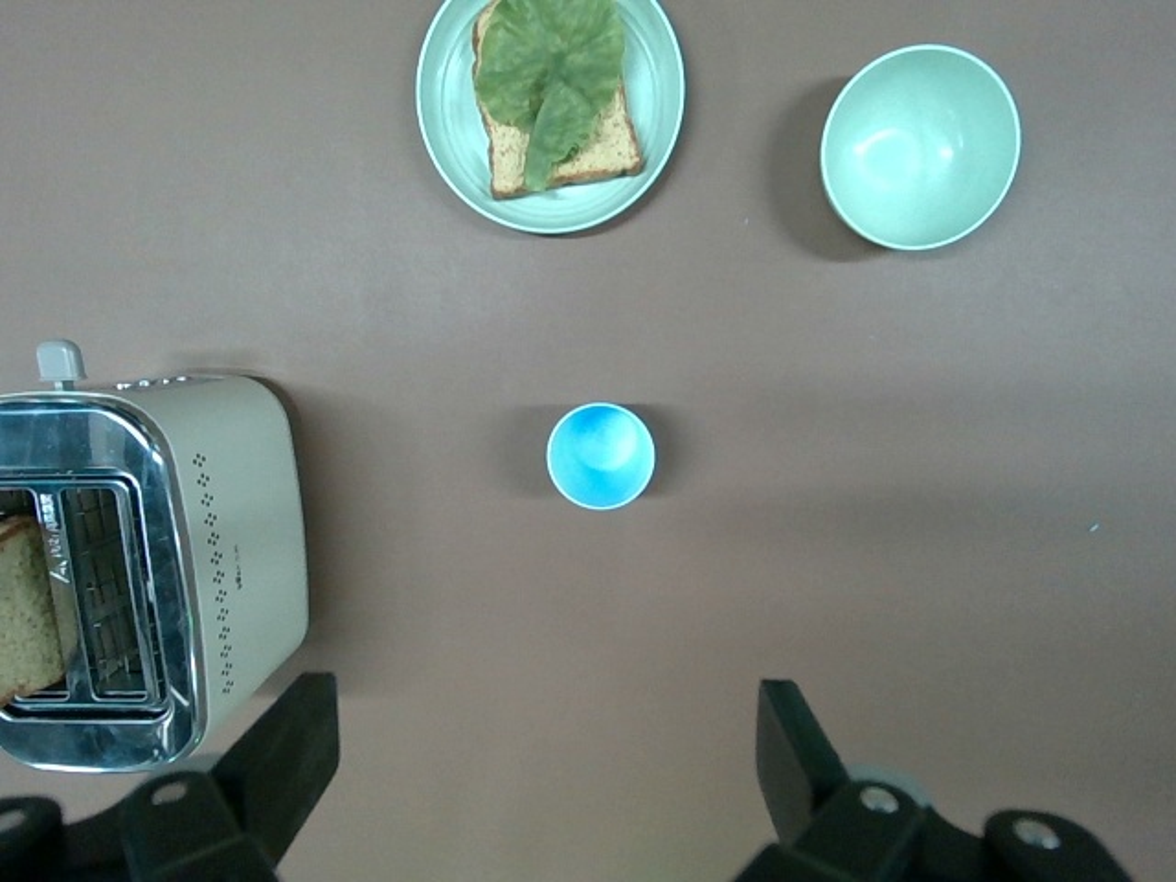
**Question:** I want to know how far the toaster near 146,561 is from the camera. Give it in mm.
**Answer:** Around 438 mm

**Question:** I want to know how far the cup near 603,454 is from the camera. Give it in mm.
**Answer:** Around 584 mm

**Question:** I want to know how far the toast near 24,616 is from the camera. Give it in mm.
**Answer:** Around 445 mm

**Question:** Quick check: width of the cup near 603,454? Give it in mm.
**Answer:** Around 83 mm

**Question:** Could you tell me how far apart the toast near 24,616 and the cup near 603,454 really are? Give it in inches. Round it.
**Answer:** Around 16 in

